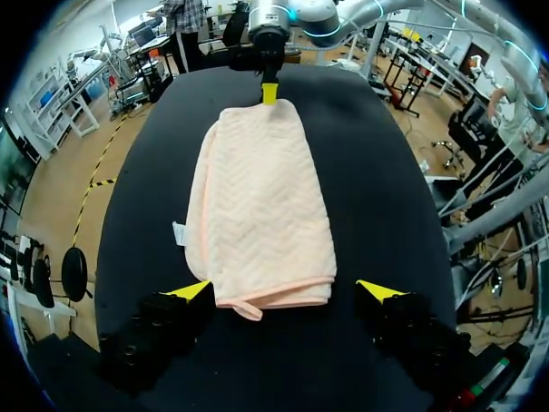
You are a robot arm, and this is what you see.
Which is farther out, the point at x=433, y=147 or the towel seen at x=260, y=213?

the point at x=433, y=147

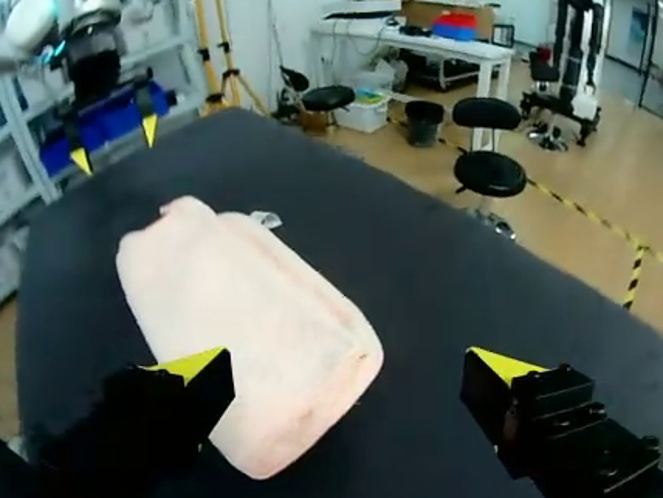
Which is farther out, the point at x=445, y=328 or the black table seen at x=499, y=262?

the black table seen at x=499, y=262

